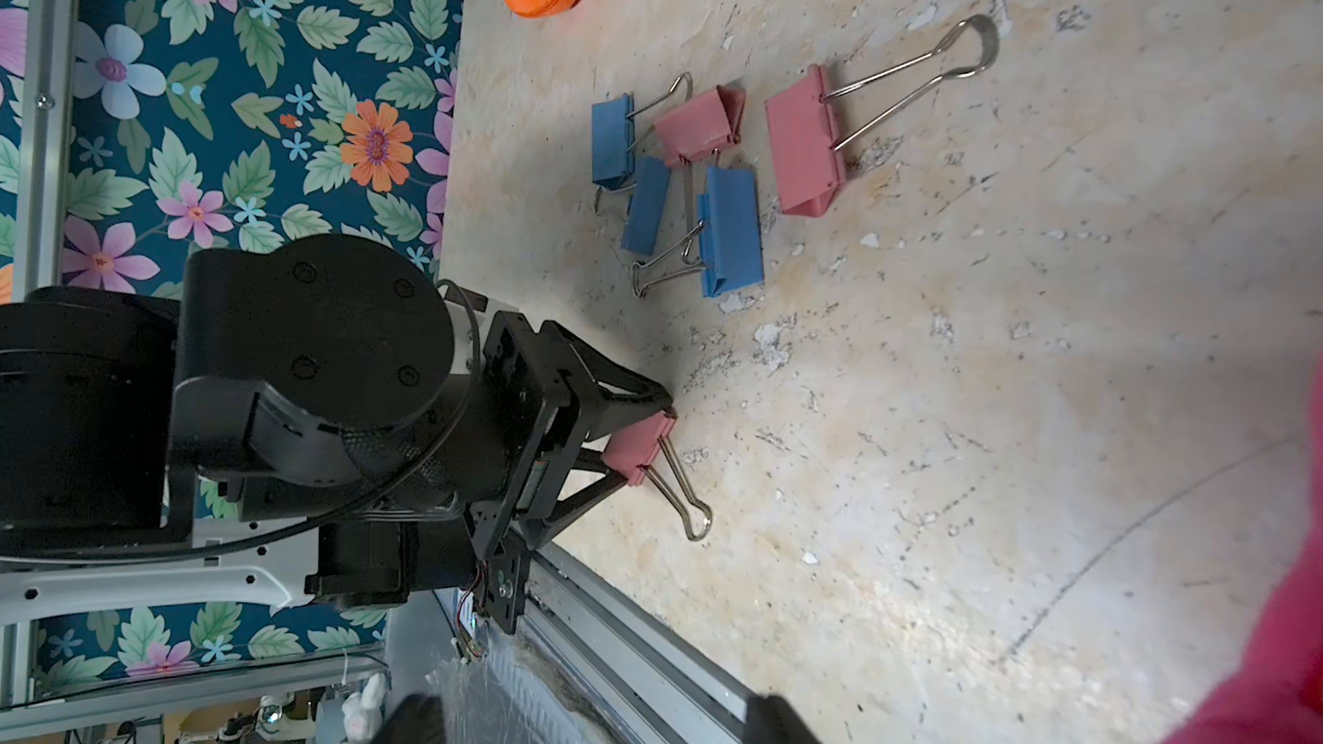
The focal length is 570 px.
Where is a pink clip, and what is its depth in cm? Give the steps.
Pixel: (697, 130)
Endpoints: (663, 143), (744, 108)
Size in pixels = √((744 − 663)² + (143 − 108)²) = 88 px
Actual size ≈ 4.4 cm
Distance = focal length × actual size / size in pixels = 570 × 4.4 / 88 = 28.5 cm
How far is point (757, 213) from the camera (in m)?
0.267
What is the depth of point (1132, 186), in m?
0.157
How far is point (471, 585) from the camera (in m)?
0.495
